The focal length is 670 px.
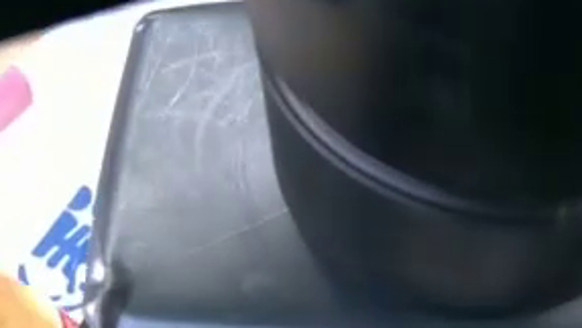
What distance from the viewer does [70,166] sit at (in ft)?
0.648

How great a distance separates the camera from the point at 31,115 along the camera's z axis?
0.632ft

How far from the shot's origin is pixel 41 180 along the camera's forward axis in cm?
19.2

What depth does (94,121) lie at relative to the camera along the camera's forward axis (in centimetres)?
20.2

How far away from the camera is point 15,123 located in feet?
0.627

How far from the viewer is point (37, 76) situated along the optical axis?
198 mm

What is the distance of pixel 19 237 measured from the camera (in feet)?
0.616

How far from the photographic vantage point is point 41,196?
0.192 m

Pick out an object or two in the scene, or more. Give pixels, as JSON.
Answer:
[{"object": "dark bottle", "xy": [448, 304]}]
